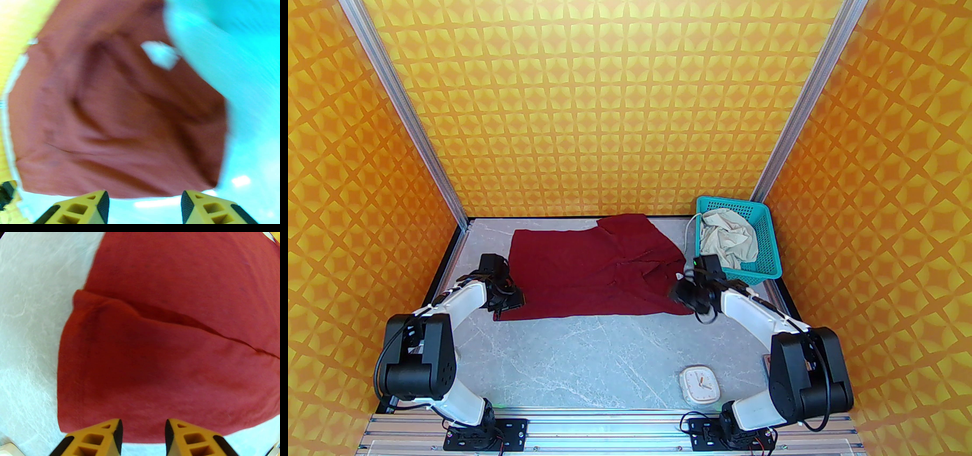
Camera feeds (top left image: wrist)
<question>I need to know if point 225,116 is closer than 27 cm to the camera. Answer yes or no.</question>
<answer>yes</answer>
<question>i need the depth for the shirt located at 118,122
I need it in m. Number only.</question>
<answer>0.168</answer>
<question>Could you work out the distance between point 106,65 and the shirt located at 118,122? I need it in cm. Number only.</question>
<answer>7.5</answer>
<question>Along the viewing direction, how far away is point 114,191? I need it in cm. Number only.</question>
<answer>17.5</answer>
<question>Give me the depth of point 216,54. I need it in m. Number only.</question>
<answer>0.123</answer>
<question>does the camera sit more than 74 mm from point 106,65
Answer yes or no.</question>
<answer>yes</answer>
